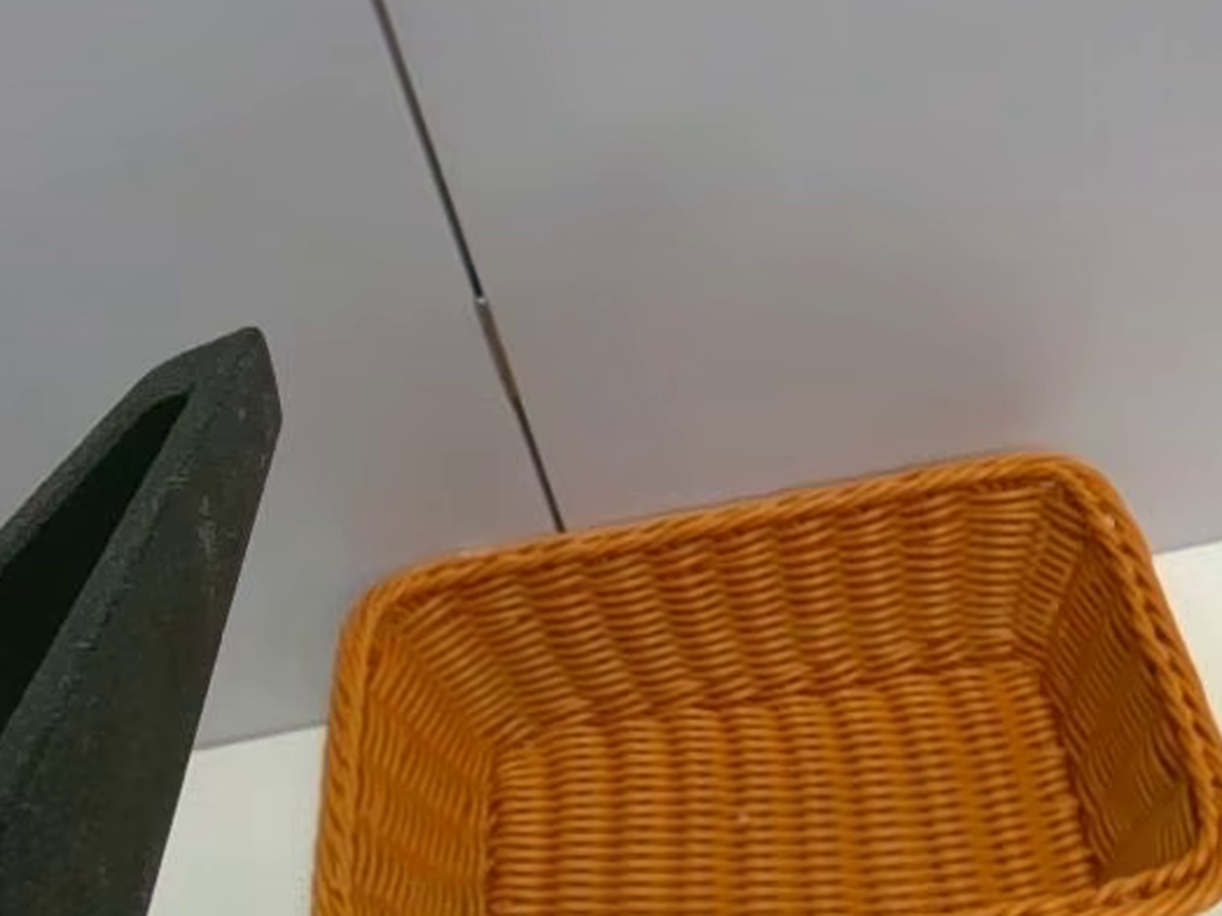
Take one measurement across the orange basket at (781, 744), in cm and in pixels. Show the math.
Real size ≈ 30.0 cm
Edges: (318, 840), (1195, 678)
Size in pixels = √((1195 − 318)² + (840 − 678)²) = 892 px
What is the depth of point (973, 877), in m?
0.551
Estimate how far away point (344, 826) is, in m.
0.517
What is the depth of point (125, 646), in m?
0.089
